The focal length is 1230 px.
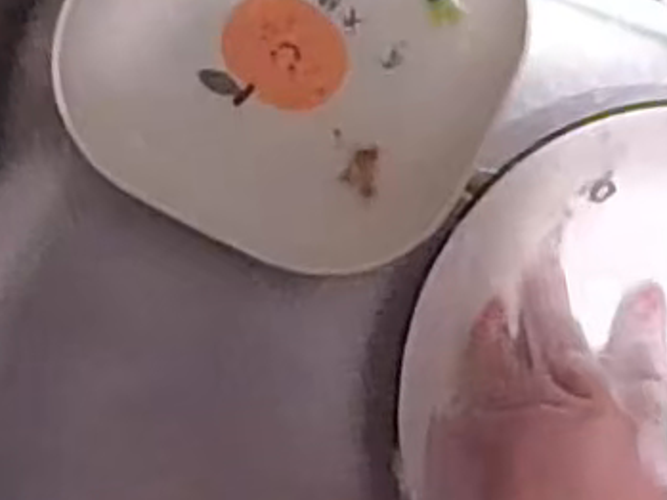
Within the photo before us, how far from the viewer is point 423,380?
40.0cm

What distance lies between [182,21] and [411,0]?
81mm

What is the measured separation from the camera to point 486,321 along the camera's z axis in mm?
414

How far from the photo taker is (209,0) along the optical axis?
1.394 feet

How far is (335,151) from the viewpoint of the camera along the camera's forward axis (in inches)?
16.83

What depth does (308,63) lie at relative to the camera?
428 millimetres

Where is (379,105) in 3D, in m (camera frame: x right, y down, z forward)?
(0.016, -0.051, 0.430)

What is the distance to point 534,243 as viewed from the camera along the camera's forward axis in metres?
0.428

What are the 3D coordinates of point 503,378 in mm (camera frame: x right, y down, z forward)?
(55, 42, 398)

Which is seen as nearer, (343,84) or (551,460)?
(551,460)

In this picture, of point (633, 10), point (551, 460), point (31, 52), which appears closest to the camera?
point (551, 460)

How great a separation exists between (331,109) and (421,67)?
0.035 m

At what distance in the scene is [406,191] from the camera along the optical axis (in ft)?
1.399

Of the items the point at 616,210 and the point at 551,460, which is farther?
the point at 616,210

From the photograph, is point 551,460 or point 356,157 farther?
point 356,157

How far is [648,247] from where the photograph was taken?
43.2 cm

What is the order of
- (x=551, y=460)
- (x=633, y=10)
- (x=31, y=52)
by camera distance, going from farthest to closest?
(x=633, y=10) > (x=31, y=52) > (x=551, y=460)

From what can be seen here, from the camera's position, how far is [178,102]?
1.379 ft

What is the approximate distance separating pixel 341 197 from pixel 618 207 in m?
0.098

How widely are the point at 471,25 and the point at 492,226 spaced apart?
0.074m

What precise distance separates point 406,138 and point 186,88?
7.8cm

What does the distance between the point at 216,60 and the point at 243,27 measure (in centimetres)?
1.5

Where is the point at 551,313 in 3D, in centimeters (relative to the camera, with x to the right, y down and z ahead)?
(7.5, 2.2, 42.0)
